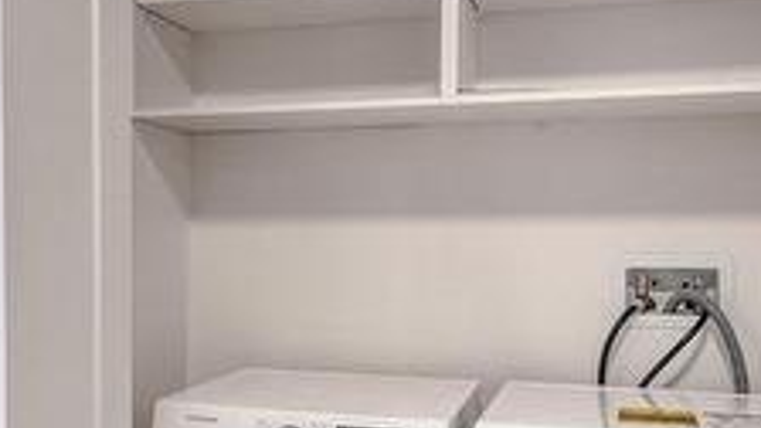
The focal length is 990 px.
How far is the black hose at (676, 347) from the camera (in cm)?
226.2
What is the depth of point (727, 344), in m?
2.193
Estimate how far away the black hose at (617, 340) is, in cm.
229.5
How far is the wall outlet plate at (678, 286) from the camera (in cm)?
227.1
